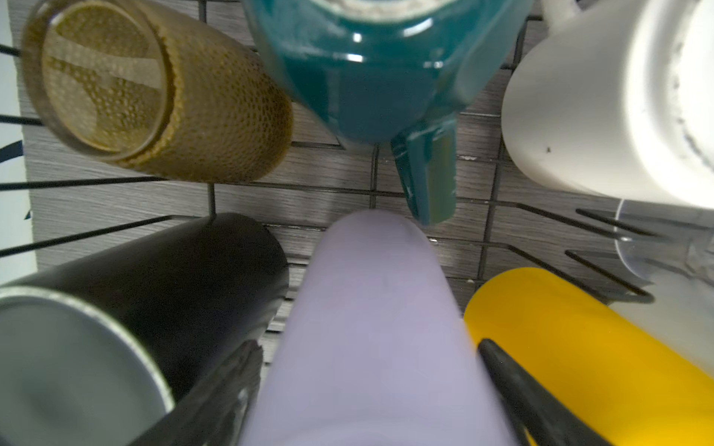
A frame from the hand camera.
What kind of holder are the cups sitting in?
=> A dark wire rack
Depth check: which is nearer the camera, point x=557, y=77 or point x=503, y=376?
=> point x=503, y=376
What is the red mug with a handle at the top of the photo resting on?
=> That mug is teal, not red; it's on a wire rack
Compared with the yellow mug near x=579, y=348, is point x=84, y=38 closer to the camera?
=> yes
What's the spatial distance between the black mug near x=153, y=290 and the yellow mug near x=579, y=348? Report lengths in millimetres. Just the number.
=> 162
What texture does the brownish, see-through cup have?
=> Small bumps or dots all over
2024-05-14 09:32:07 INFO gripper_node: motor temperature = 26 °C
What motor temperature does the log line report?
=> 26 °C
